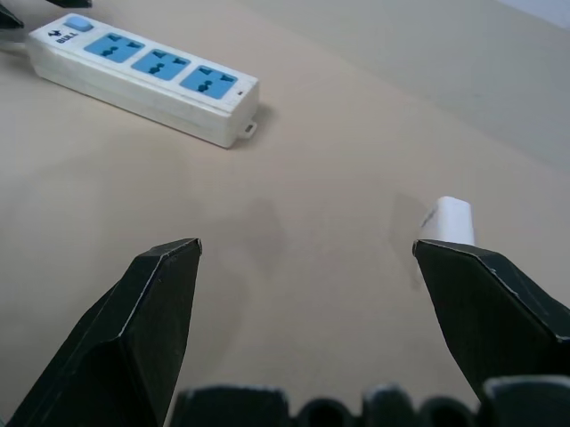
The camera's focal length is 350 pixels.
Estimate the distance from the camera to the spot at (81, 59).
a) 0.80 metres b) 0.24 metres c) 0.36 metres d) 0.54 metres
b)
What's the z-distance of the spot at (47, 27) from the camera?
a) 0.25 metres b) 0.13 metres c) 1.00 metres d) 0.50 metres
a)
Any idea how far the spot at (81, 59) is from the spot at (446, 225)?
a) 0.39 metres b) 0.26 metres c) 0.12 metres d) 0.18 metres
b)
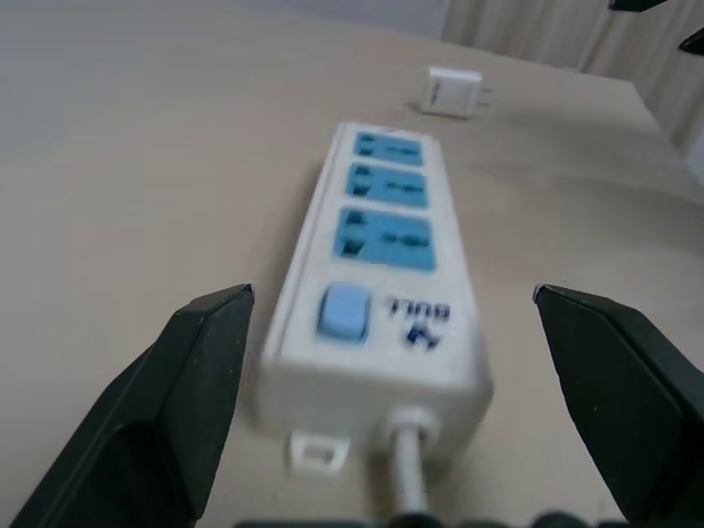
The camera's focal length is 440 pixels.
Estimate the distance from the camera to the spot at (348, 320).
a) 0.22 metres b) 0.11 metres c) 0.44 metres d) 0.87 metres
b)
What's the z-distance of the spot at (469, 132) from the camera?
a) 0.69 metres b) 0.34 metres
b)
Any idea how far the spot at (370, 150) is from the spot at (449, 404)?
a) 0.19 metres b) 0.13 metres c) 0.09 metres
b)
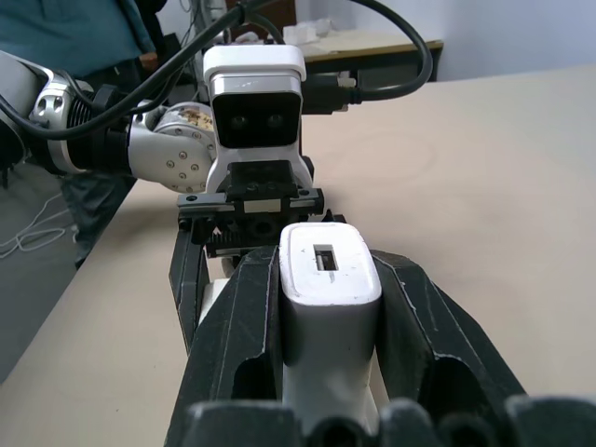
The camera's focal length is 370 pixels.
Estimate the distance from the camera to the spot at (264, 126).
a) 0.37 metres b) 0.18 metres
b)
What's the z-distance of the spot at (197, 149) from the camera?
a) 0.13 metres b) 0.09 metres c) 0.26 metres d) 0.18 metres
c)
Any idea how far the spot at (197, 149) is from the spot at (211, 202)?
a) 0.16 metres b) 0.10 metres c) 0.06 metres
b)
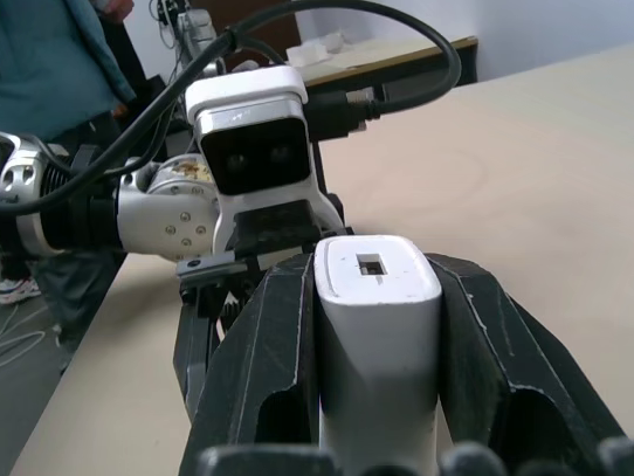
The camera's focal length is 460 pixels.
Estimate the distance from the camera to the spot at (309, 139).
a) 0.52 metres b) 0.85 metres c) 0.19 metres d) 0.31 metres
c)
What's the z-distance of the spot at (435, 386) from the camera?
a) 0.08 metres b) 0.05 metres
a)
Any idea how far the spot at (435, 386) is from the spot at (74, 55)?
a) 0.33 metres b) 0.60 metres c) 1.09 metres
c)
